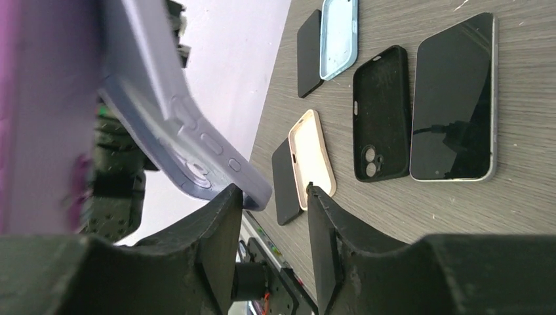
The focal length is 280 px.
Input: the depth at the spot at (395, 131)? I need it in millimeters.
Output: around 305 mm
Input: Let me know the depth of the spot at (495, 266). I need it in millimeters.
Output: around 32 mm
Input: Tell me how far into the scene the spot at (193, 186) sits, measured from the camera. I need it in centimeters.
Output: around 16 cm
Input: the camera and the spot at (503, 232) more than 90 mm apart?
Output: yes
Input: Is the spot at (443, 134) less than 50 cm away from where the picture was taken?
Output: yes
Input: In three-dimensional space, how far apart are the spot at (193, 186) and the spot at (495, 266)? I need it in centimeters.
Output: around 15 cm
